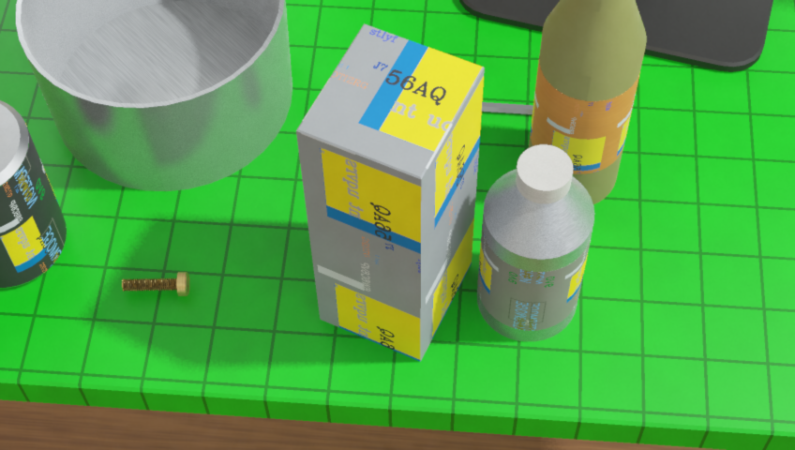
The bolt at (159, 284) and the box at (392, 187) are 230 mm apart.
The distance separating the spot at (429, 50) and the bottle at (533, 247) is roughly 127 mm.
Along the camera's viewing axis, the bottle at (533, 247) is 754 mm out.
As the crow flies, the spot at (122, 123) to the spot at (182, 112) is 38 mm.
